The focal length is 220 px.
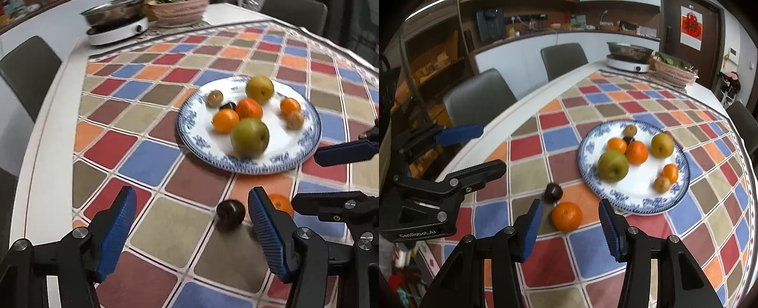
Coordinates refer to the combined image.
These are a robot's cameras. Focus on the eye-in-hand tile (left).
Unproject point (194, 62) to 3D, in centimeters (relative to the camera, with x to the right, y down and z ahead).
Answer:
(1.2, -21.6, 48.6)

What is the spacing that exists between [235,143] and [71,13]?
1.916 meters

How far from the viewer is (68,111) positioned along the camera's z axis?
0.410 metres

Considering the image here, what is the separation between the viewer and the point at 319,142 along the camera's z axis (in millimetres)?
258

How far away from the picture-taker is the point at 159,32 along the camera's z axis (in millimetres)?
719

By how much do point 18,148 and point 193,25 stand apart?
1067mm

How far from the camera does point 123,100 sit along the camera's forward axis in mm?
409

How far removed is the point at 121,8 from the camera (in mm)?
596

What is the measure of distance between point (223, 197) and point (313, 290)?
7.62 inches

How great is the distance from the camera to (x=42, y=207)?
255 millimetres

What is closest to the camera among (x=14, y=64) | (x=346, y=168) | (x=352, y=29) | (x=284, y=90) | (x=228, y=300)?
(x=228, y=300)

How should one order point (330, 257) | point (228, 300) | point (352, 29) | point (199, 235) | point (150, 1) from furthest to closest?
1. point (352, 29)
2. point (150, 1)
3. point (199, 235)
4. point (228, 300)
5. point (330, 257)

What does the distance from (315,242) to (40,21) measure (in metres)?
2.113

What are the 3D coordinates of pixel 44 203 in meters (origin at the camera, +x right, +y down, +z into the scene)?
(-0.206, 0.076, 0.259)

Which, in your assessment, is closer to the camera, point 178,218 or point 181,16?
point 178,218

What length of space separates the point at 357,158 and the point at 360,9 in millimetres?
1579

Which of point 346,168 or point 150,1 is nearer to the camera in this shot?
point 346,168

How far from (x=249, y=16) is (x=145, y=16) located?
0.447 metres

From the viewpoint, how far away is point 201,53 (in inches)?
20.49

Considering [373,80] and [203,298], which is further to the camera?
[373,80]

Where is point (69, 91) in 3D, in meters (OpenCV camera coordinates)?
(-0.307, -0.153, 0.479)

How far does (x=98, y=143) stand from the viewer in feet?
1.083

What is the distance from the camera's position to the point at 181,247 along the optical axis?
210 mm
